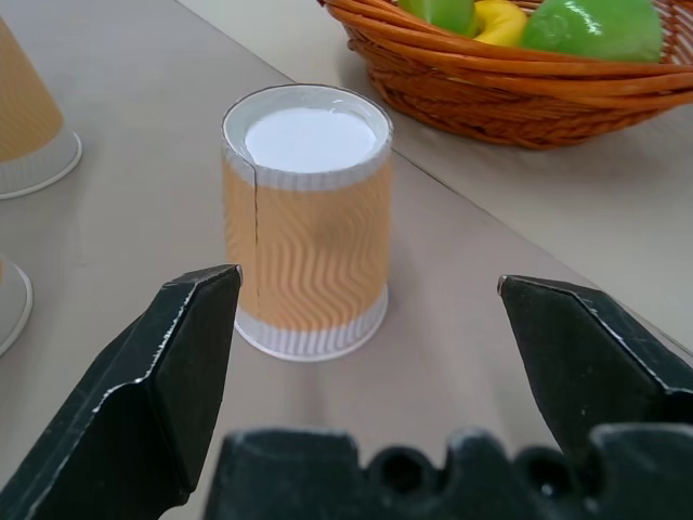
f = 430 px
Is pixel x=180, y=189 at a shallower depth than pixel x=317, y=310? Answer yes or no.
Answer:
No
Pixel x=448, y=262 is how far from pixel x=570, y=155?
Answer:
136 mm
How far does pixel x=593, y=78 lie from the point of view of this shot?
Answer:
208 mm
Please tell me the depth of pixel x=585, y=195 as seen from the camera.
Answer:
252 mm
Distance of pixel x=448, y=262 from the lens?
Answer:
211 mm
In this picture, how far from the camera is pixel x=570, y=155?
Answer:
278 mm
